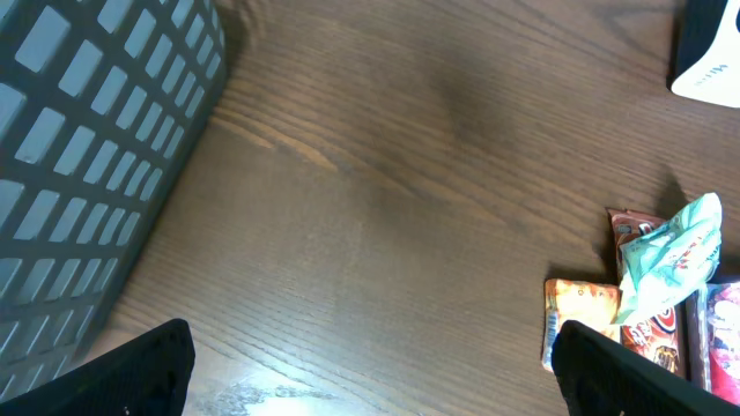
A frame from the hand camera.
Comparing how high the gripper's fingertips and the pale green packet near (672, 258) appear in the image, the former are lower.
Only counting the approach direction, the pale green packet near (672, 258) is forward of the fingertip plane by 6.8 in.
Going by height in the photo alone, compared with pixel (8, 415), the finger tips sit higher.
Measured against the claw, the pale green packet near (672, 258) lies right.
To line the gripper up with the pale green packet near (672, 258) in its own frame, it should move 9.2 in right and 3.5 in down.
